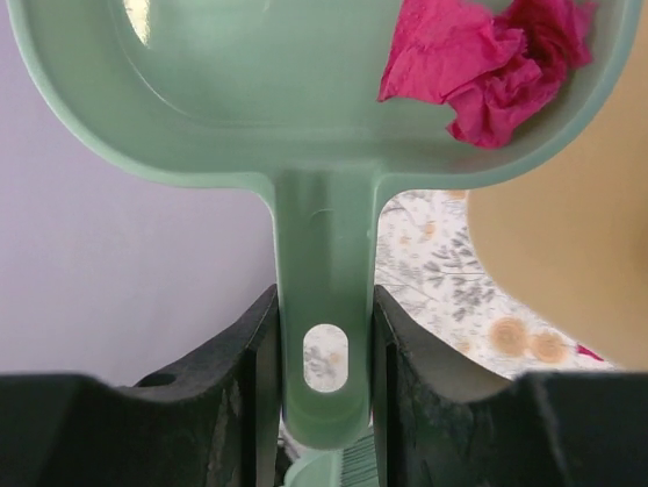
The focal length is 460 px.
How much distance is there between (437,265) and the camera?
1.760 ft

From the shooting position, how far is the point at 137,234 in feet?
2.183

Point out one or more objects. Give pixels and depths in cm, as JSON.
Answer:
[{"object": "dustpan", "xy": [243, 56], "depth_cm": 12.6}]

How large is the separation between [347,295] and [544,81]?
7.6 cm

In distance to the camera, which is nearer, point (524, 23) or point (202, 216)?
point (524, 23)

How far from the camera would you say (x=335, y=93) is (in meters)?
0.129

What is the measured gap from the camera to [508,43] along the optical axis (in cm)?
11.6

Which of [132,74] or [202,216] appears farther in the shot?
[202,216]

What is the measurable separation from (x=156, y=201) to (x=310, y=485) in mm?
435

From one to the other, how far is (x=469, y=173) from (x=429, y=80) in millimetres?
32

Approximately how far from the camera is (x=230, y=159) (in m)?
0.117

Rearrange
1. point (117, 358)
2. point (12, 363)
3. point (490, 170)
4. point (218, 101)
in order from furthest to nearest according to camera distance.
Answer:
point (117, 358) > point (12, 363) > point (218, 101) > point (490, 170)

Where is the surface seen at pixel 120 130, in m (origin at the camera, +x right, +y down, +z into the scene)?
(-0.051, -0.028, 0.112)

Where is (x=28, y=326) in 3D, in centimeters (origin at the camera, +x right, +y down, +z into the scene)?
(-41.4, 11.5, 63.7)

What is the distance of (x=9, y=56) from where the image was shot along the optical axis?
496mm

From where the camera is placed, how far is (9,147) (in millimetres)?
533

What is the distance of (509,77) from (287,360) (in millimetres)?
97

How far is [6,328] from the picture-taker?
62.3cm
